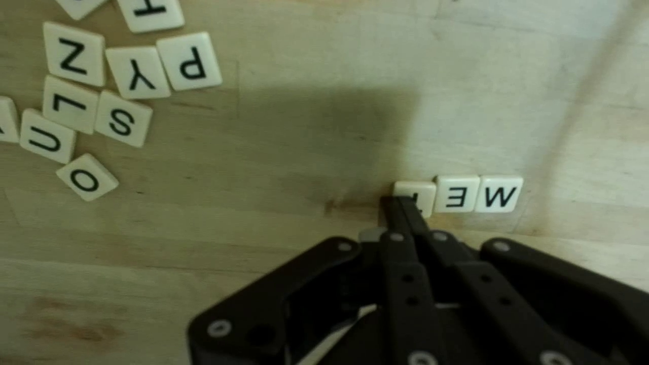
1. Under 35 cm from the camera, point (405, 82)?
Yes
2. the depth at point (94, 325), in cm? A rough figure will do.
About 23 cm
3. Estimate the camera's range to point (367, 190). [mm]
About 171 mm
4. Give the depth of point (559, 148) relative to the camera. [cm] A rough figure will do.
About 16 cm
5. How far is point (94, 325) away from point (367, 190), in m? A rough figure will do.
About 0.19 m
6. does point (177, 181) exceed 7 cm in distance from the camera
Yes
